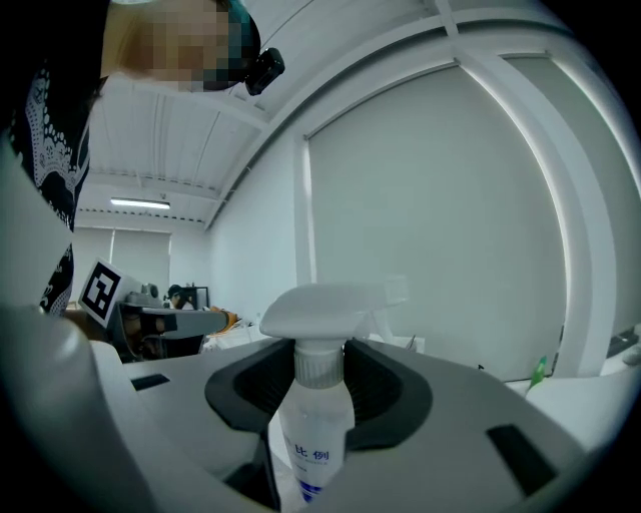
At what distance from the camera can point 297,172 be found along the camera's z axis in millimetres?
1205

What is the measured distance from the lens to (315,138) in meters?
1.28

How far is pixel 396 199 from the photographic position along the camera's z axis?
2.659 ft

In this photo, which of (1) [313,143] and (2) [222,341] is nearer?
(2) [222,341]

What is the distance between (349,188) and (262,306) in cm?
125.3

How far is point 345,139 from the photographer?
3.471ft

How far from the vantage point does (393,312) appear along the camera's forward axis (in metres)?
0.79

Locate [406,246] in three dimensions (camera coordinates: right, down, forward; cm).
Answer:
(47.0, -5.1, 77.0)

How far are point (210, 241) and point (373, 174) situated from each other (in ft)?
12.47

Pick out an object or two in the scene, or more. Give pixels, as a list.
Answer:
- clear plastic spray bottle [318,426]

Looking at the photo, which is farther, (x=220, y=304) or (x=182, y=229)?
(x=182, y=229)

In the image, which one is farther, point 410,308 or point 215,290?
point 215,290

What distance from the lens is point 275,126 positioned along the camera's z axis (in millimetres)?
1264

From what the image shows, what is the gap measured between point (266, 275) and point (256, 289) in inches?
9.78

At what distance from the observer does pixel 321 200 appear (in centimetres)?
118.7

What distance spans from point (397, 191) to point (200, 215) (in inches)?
161.51

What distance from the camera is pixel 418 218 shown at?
730 millimetres

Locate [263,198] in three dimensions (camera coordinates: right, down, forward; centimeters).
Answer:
(-59.5, -59.8, 146.6)
